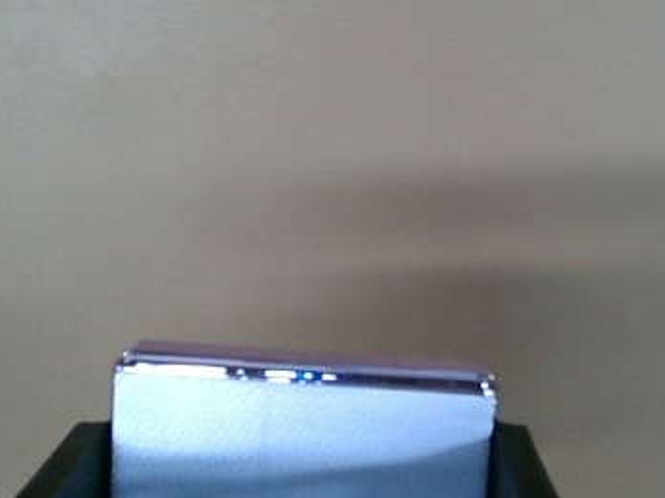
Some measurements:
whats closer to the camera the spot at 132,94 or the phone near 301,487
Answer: phone near 301,487
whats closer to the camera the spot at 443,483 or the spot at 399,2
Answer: spot at 443,483
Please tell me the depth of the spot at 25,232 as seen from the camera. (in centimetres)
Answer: 35.3
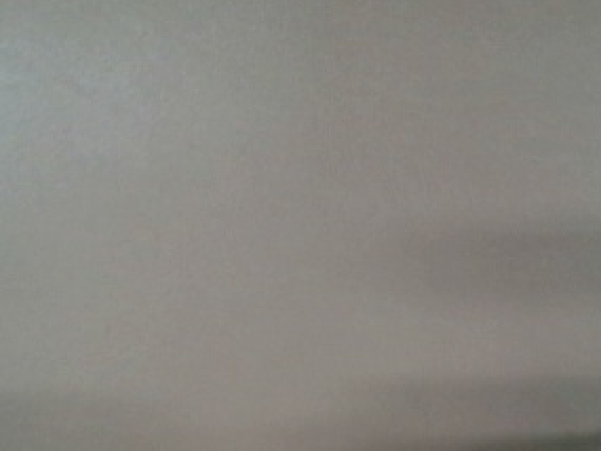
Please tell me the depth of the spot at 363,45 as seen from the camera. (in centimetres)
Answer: 32.8
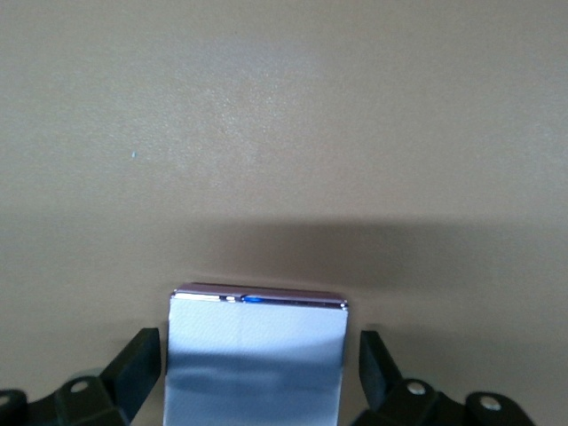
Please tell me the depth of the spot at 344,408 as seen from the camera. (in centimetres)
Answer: 15.7
